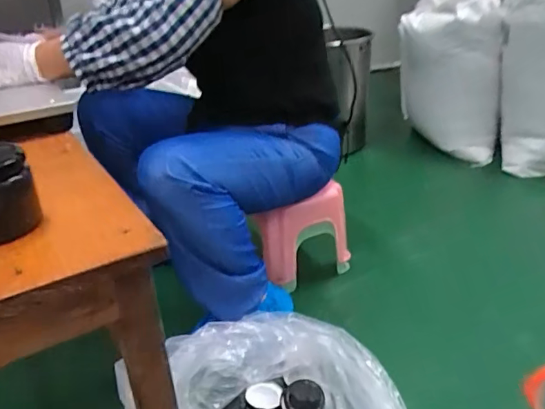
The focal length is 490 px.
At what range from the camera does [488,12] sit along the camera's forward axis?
1.43 m

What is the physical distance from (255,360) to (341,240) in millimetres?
348

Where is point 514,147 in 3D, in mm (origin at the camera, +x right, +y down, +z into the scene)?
(712, -168, 1462)

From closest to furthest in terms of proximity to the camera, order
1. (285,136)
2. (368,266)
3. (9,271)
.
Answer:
(9,271) < (285,136) < (368,266)

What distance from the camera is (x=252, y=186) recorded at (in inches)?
33.98

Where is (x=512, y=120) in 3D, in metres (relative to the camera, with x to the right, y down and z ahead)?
(0.704, -0.247, 1.458)

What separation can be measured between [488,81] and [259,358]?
3.653ft

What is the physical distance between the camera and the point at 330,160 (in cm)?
100.4

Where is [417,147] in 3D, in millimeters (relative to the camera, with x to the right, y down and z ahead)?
(499, -197, 1701)

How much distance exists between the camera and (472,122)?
154.1 cm

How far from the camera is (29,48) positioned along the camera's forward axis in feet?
2.33

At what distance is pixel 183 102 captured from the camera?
104.6 centimetres

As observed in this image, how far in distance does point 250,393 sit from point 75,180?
1.626 feet

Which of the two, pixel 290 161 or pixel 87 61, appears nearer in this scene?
pixel 87 61

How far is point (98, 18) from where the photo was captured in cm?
63.7

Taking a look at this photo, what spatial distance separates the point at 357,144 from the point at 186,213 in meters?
1.05

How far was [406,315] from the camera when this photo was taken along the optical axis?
105.3cm

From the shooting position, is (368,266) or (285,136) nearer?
(285,136)

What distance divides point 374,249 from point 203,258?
540 millimetres

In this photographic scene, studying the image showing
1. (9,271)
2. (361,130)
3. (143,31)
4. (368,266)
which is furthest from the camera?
(361,130)

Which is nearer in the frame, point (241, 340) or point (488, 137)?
point (241, 340)

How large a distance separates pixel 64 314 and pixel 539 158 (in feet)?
4.67

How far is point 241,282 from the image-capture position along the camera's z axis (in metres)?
0.86
